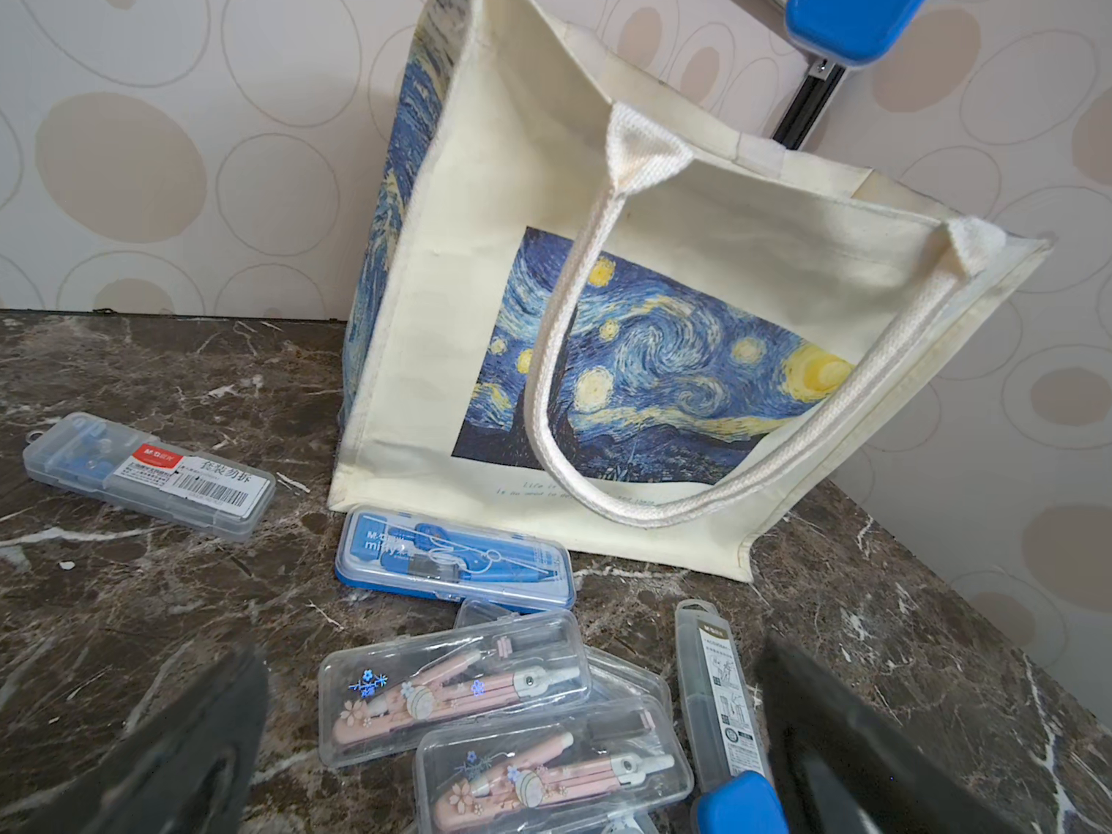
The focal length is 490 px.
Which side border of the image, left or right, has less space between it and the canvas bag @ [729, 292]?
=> right
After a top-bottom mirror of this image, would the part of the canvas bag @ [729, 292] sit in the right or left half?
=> right
